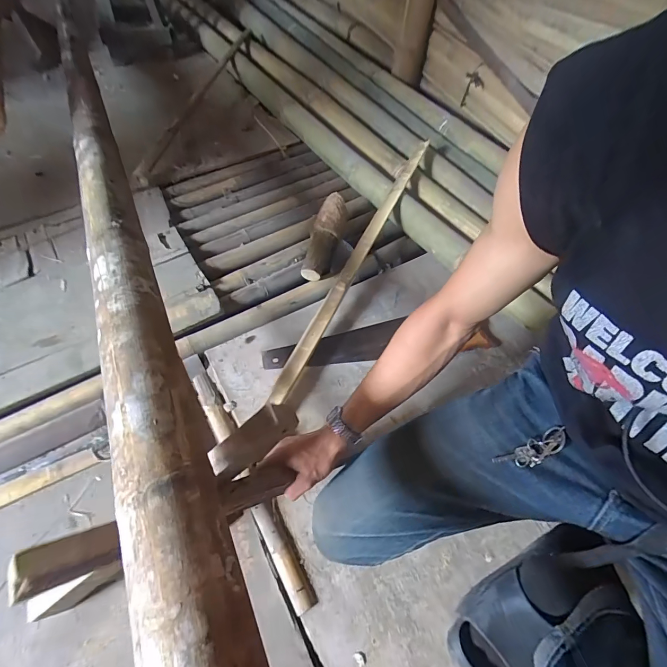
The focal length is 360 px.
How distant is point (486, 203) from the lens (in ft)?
3.391

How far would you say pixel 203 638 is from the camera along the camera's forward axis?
25.0 cm

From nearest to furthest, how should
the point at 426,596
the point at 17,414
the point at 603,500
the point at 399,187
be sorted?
the point at 603,500 < the point at 426,596 < the point at 17,414 < the point at 399,187

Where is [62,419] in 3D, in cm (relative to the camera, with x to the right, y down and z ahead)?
(-52.5, 16.7, 69.8)

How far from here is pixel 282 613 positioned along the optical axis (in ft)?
1.849

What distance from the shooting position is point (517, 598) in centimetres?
53.9

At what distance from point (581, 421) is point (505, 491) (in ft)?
0.407

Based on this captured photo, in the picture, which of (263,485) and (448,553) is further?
(448,553)

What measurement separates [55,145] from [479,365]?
1423 millimetres

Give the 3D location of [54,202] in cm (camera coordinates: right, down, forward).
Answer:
(-87.3, -40.9, 112.6)

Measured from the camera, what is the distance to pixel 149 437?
0.341 metres

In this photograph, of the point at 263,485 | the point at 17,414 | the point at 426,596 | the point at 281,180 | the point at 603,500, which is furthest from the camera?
the point at 281,180

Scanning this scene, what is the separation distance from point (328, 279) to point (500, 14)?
1.008 meters

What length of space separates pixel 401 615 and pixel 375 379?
1.265 ft

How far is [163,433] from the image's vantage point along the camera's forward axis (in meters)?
0.347

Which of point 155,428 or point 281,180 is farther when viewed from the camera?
point 281,180

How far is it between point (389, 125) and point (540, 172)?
101.6 centimetres

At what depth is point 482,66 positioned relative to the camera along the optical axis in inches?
47.77

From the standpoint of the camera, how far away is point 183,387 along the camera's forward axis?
399 millimetres

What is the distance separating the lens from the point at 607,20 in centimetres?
107.0

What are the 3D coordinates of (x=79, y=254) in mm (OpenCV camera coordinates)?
(-661, -205, 936)

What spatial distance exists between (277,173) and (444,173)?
0.536m

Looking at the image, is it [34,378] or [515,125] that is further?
[515,125]
